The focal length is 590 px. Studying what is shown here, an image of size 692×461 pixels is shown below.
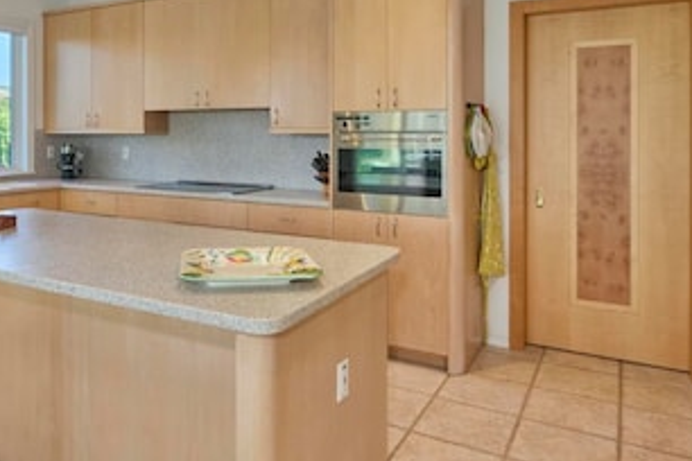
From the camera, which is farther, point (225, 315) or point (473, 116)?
point (473, 116)

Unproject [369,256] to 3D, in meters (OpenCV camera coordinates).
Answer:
(0.06, 0.08, 2.08)

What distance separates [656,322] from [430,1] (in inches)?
85.6

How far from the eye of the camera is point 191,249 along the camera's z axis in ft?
6.79

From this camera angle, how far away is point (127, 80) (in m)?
4.49

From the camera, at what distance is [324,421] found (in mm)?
1764

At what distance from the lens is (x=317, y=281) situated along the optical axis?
66.8 inches

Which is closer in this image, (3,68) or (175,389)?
(175,389)

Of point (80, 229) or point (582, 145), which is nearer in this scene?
point (80, 229)

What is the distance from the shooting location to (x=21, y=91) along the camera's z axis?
4755mm

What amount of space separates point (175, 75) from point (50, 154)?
5.56 feet

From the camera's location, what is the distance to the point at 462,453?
272cm

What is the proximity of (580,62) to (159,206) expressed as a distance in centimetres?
290

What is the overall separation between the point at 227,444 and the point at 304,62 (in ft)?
8.80

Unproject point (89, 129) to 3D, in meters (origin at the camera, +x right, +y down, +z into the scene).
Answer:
(-2.19, -0.85, 4.71)

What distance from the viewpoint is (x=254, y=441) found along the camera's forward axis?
149 centimetres

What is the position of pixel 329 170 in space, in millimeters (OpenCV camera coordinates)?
(-135, -412, 3935)

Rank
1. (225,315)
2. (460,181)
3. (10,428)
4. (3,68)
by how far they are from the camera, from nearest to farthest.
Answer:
1. (225,315)
2. (10,428)
3. (460,181)
4. (3,68)

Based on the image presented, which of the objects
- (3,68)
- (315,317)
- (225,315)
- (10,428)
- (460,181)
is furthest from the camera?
(3,68)

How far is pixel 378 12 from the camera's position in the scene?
3402 millimetres

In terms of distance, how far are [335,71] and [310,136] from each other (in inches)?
32.2

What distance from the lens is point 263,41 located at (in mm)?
3974

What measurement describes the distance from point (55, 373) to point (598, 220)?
3.01m
